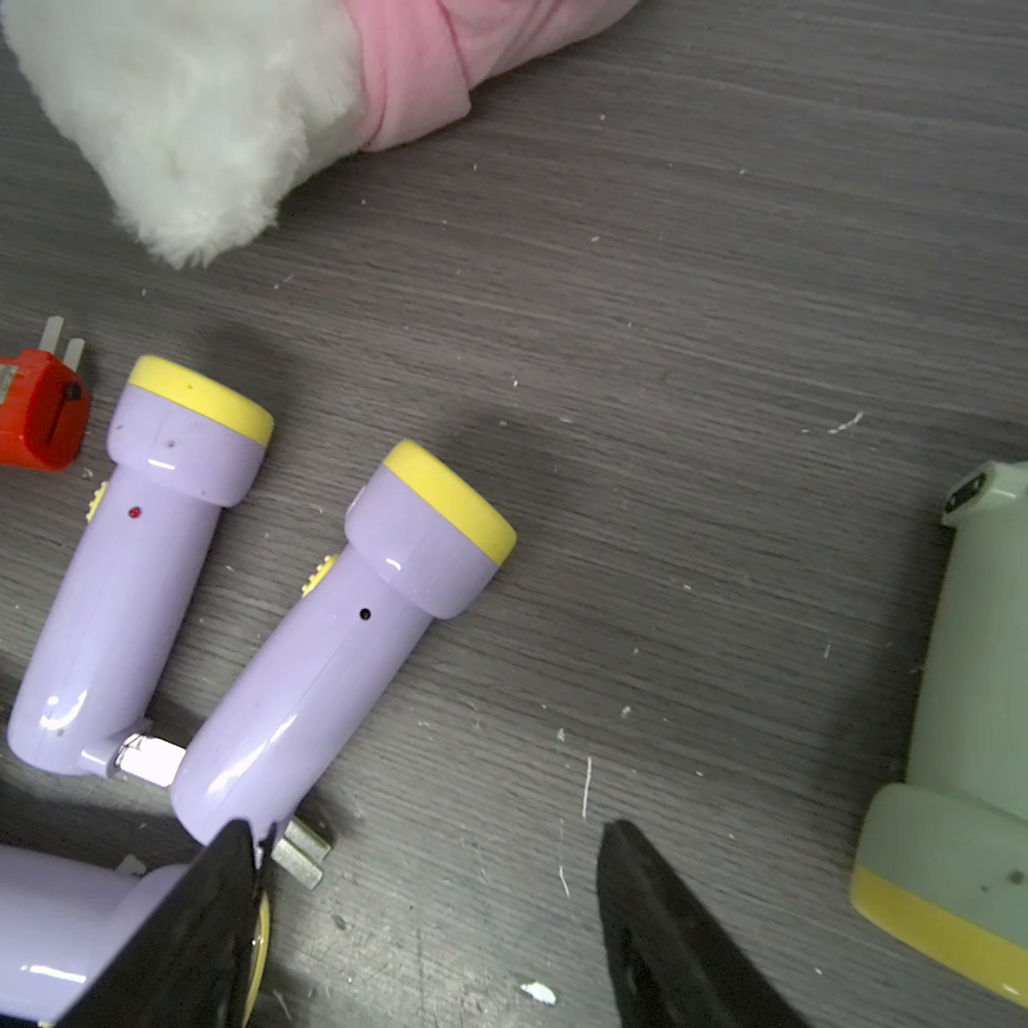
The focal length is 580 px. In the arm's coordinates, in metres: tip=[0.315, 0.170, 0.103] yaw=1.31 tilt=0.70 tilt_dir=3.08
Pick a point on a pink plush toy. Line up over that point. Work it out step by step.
Pink plush toy: at (211, 101)
Where the gripper would land: (491, 756)
Offset right in the image ≈ -0.060 m
Offset up in the image ≈ 0.155 m
Image right, in the arm's axes = (cos(yaw), sin(yaw)) = (cos(1.31), sin(1.31)) = (0.258, 0.966)
Image up, in the arm's axes = (-sin(yaw), cos(yaw)) = (-0.966, 0.258)
Move = offset right × image right + offset up × image up = -0.060 × (0.258, 0.966) + 0.155 × (-0.966, 0.258) = (-0.165, -0.018) m
Goal = tip + move = (0.315, 0.170) + (-0.165, -0.018) = (0.150, 0.152) m
Length of the move = √((-0.165)² + (-0.018)²) = 0.166 m
Lined up to begin with (within 0.02 m)? 0.166 ≥ 0.02, so no
